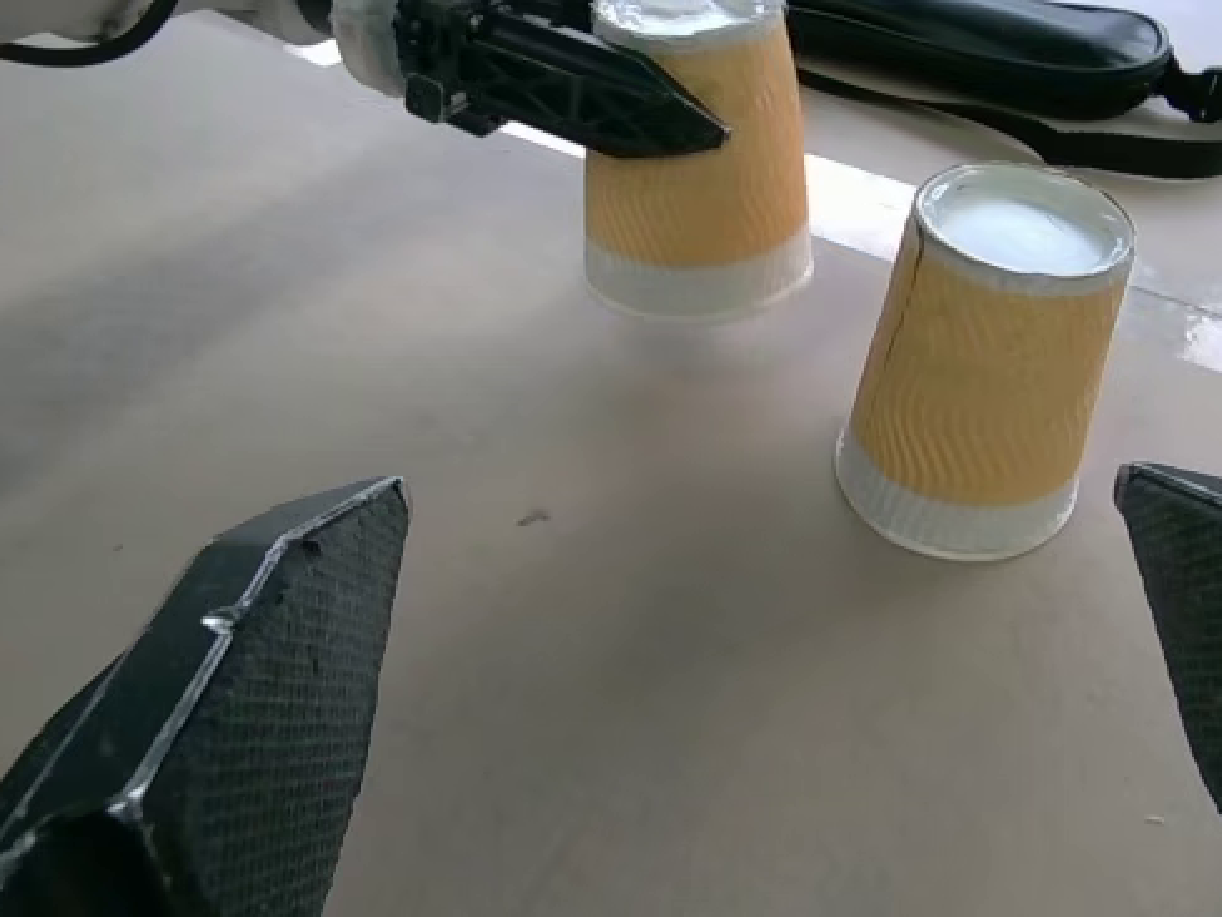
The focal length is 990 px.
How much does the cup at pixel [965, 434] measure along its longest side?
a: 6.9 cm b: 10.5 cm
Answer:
b
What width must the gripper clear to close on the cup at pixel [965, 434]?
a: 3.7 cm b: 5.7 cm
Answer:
b
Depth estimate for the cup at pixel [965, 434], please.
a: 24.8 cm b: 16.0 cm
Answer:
a
